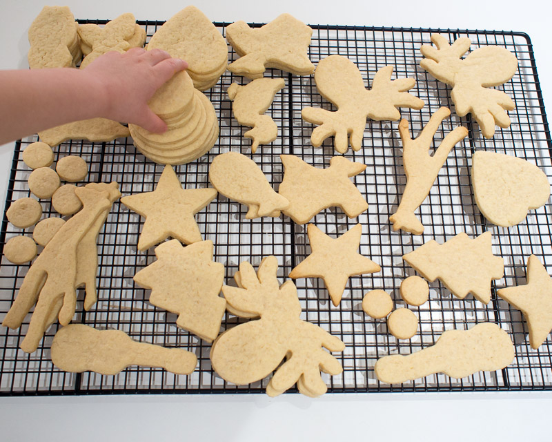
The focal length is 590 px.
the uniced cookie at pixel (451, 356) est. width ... 3.7cm
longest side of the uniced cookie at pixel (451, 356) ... 10.6cm
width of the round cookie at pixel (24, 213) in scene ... 2.8cm
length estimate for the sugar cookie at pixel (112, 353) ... 10.9cm
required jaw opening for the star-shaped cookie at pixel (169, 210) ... 6.3cm
